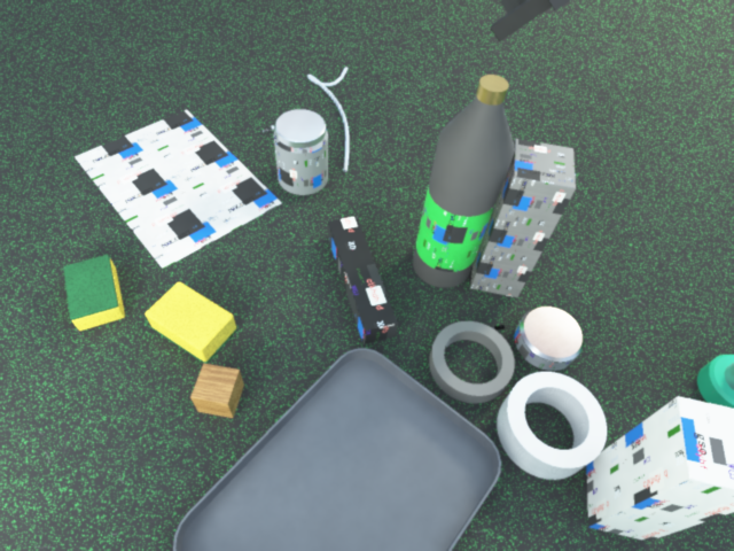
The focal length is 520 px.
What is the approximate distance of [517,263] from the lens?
2.310ft

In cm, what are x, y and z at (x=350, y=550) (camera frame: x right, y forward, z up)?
(-1.8, 55.8, -29.3)

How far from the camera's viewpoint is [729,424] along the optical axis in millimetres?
452

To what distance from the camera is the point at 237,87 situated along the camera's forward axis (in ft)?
3.327

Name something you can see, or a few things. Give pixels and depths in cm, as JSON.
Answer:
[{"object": "bottle", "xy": [463, 186], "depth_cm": 60.3}, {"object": "sponge", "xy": [192, 321], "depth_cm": 66.4}]

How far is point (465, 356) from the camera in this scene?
704 millimetres

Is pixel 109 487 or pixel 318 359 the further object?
pixel 318 359

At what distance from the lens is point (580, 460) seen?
0.583 meters

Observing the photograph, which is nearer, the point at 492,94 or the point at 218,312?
the point at 492,94

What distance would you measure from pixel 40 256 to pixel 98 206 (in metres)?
0.114

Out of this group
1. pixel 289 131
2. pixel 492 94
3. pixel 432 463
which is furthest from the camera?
pixel 289 131

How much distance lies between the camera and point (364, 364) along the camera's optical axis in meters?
0.685

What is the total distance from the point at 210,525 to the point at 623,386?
1.764 ft

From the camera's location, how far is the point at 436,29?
118.1cm

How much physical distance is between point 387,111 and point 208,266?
18.33 inches

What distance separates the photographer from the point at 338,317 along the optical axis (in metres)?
0.728

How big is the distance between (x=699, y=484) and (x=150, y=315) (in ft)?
1.996

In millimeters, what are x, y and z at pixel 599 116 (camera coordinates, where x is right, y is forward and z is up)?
(456, 1029, 312)
